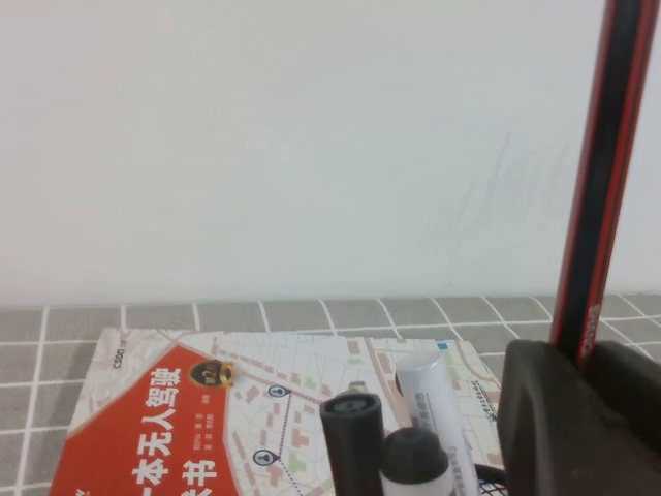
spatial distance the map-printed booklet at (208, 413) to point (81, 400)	70 mm
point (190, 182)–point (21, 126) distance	104 mm
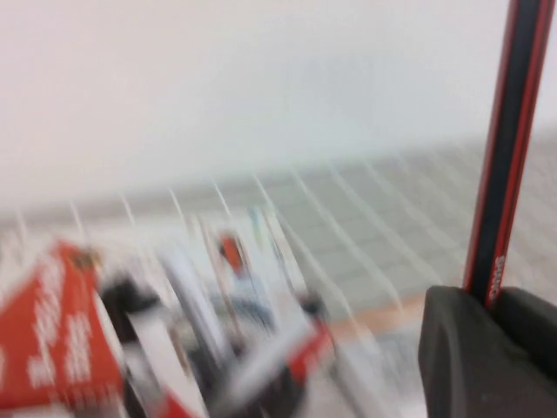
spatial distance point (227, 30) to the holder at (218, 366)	321 mm
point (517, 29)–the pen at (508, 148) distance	21 mm
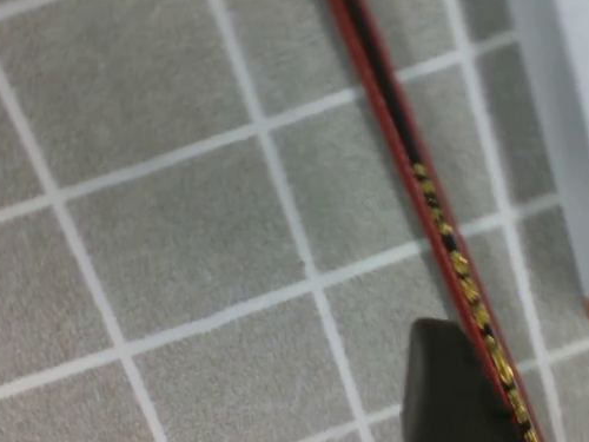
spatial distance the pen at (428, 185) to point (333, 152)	23 mm
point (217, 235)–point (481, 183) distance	61 mm
